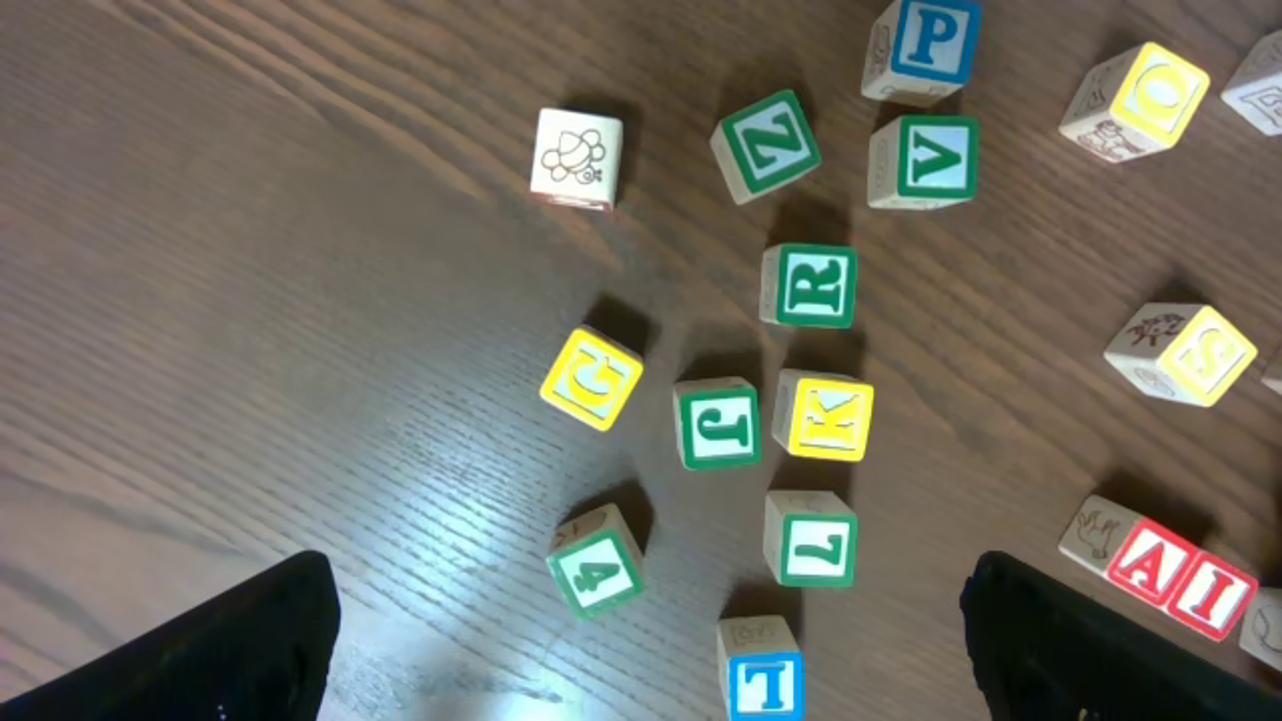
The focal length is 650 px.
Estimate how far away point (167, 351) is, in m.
0.269
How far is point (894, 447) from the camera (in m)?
0.282
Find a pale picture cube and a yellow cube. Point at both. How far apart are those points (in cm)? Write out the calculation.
Pale picture cube: at (1182, 353), depth ≈ 25.0 cm
Yellow cube: at (593, 373), depth ≈ 24.6 cm
Difference in the image plane ≈ 22.8 cm
Depth difference = 25.0 − 24.6 = 0.4 cm
Total distance = √(difference in the image plane² + depth difference²) = √(22.8² + 0.4²) = 22.8 cm
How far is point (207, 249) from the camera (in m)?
0.265
